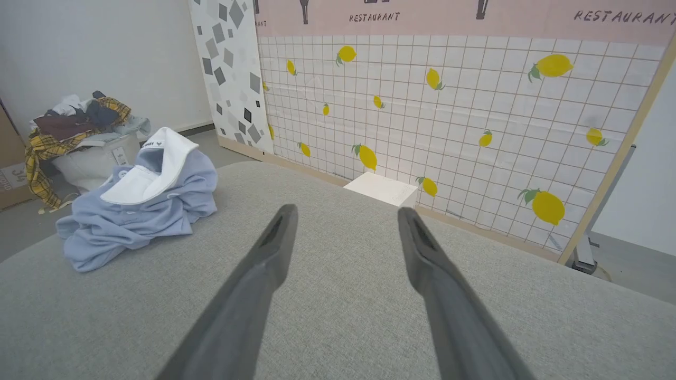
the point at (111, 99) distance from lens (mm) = 1153
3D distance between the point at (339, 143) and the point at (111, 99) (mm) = 1070
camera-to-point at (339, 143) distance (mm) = 1097
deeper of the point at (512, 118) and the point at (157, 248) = point at (512, 118)
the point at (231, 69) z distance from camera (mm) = 1312
